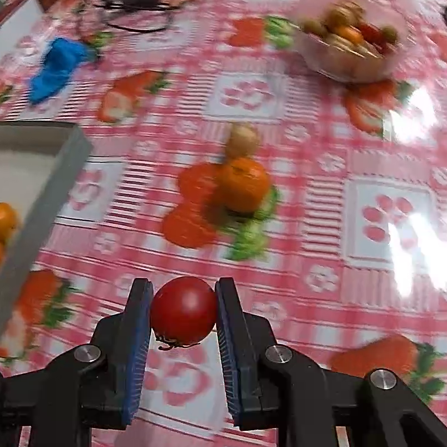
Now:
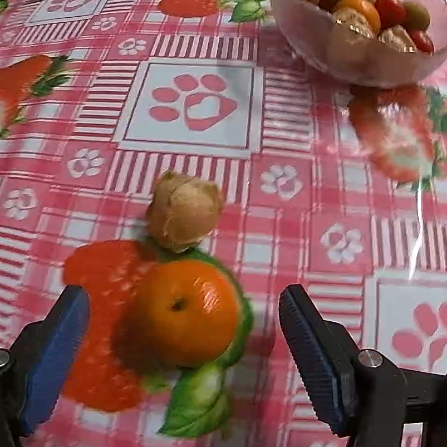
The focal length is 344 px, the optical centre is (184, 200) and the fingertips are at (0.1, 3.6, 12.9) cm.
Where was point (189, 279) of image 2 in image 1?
[243, 164]
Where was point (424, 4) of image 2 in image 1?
[395, 26]
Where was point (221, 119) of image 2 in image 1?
[263, 104]
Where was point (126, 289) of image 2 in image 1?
[210, 185]
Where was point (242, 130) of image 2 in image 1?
[276, 109]
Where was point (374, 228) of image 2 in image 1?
[352, 155]
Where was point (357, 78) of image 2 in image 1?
[347, 79]
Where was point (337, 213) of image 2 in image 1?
[329, 148]
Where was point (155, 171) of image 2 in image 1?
[225, 130]
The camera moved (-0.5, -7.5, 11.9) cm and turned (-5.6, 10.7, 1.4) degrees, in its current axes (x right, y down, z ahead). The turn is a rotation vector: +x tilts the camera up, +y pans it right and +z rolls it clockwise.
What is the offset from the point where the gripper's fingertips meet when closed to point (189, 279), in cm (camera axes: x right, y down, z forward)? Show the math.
Same point in image 1: (243, 164)
Lens distortion: small
Corrected for the turn = (243, 164) rotated by (5.6, -10.7, -1.4) degrees = (177, 130)
Shift in y = 130 - 279 = -149 px
Pixels from centre = 130 - 200 = -70 px
Depth = (focal length * move down - pixels from centre * move ahead) / shift = (344 * (-7.5) - (-70) * 11.9) / (-149) = (-2580 - (-833)) / (-149) = -1747 / (-149) = 11.7 cm
Right of the camera = (x - centre x) * depth / focal length = (189 - 184) * 11.7 / 344 = 0.2 cm
Down from the camera = (y - centre y) * depth / focal length = (279 - 200) * 11.7 / 344 = 2.7 cm
From the fingertips = (right, down, depth) - fingertips = (0.2, 2.7, 11.7) - (0.1, 3.6, 12.9) = (0.1, -0.9, -1.2) cm
Between the fingers? maybe
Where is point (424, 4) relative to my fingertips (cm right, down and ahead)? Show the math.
Same point in image 1: (395, 26)
Lens distortion: noticeable, but triangulation still works here
Corrected for the turn = (395, 26) rotated by (5.6, -10.7, -1.4) degrees = (319, -4)
Shift in x = 319 - 424 = -105 px
Pixels from centre = 319 - 184 = 135 px
Depth = (focal length * move right - pixels from centre * move ahead) / shift = (344 * (-0.5) - 135 * 11.9) / (-105) = (-172 - 1606.5) / (-105) = -1778.5 / (-105) = 16.9 cm
Right of the camera ~ 17.0 cm
Down from the camera ~ -13.9 cm
From the fingertips = (right, down, depth) - fingertips = (17.0, -13.9, 16.9) - (0.1, 3.6, 12.9) = (16.9, -17.5, 4.0) cm
Between the fingers? no
